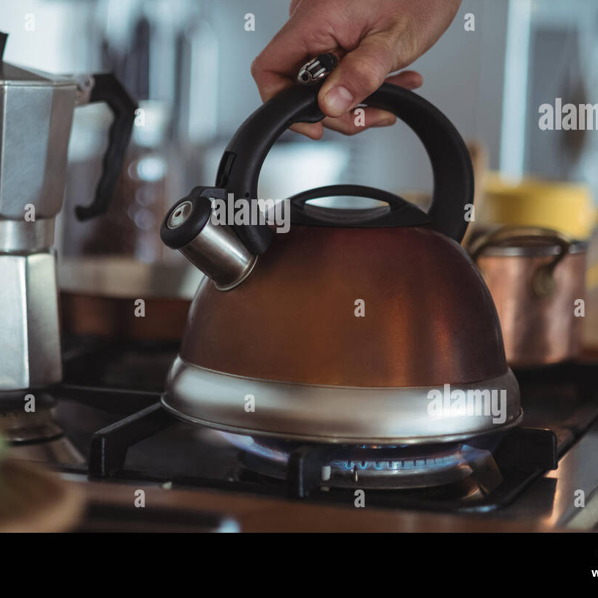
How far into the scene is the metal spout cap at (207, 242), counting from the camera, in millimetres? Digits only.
824
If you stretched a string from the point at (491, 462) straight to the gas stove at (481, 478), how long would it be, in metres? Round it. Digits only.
0.04
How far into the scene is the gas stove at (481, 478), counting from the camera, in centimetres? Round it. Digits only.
85
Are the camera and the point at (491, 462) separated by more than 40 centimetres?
yes
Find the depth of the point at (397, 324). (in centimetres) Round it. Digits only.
81
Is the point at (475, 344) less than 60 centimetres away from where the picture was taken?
no
